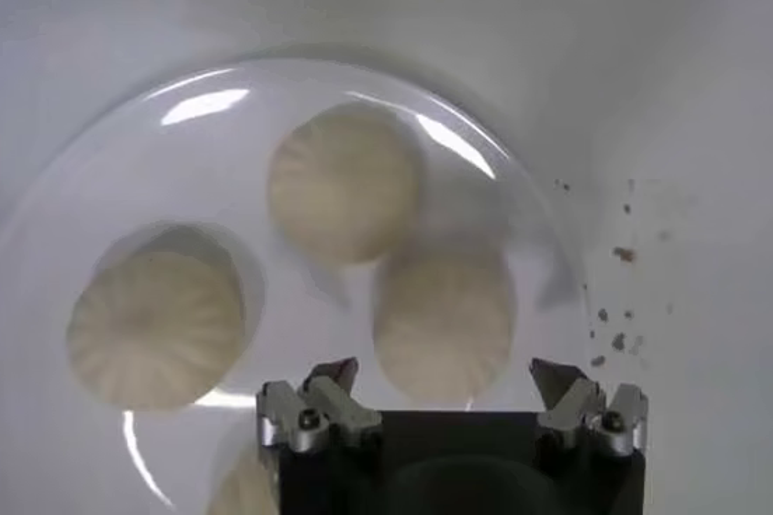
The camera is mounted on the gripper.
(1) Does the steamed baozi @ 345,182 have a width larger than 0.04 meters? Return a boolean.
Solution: True
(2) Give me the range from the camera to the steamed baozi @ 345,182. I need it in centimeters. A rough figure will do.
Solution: 23 centimeters
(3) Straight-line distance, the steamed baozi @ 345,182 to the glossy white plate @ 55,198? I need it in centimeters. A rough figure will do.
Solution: 15 centimeters
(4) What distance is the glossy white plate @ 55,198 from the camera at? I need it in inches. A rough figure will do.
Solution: 9 inches
